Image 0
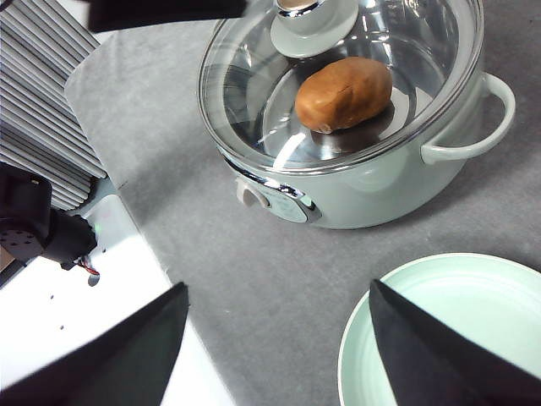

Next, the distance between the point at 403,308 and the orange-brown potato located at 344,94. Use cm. 27.2 cm
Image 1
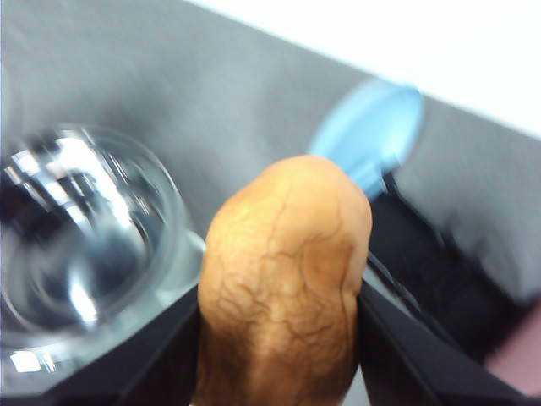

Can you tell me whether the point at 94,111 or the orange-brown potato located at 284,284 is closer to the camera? the orange-brown potato located at 284,284
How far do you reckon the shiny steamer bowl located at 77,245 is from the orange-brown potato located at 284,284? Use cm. 44.1 cm
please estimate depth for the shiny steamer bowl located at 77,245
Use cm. 46.3 cm
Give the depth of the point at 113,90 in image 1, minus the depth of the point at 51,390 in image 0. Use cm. 54.4 cm
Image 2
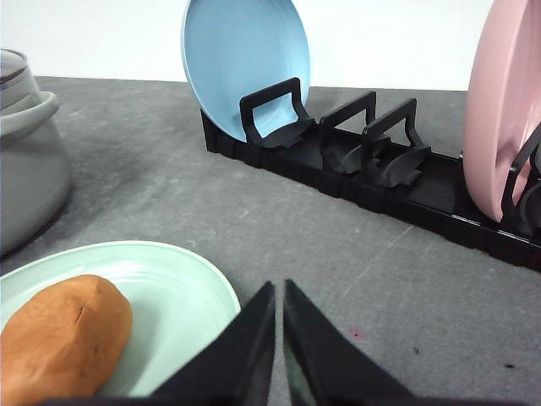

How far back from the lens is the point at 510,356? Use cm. 23.5 cm
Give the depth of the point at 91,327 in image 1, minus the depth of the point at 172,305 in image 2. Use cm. 6.9 cm
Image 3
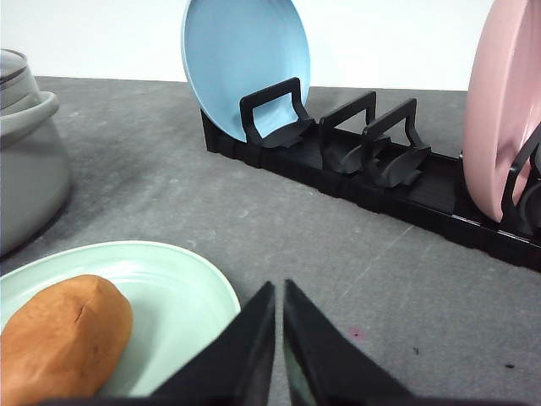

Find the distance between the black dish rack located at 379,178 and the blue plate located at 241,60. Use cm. 23.5 cm
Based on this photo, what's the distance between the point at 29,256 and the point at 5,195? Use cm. 6.3 cm
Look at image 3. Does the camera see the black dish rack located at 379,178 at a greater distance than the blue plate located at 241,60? no
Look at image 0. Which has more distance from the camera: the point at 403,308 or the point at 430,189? the point at 430,189
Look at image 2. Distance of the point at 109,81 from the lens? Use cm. 80.9 cm
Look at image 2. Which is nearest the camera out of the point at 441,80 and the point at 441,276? the point at 441,276
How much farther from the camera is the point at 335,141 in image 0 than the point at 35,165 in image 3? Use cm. 8.1 cm
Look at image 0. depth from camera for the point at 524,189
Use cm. 35.2 cm
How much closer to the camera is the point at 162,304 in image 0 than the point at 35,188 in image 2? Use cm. 22.0 cm
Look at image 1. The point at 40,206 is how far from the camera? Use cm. 46.2 cm
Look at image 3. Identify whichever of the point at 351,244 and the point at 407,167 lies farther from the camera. the point at 407,167
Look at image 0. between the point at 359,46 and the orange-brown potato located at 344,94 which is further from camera the point at 359,46
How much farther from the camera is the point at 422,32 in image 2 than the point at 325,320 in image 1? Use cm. 51.9 cm
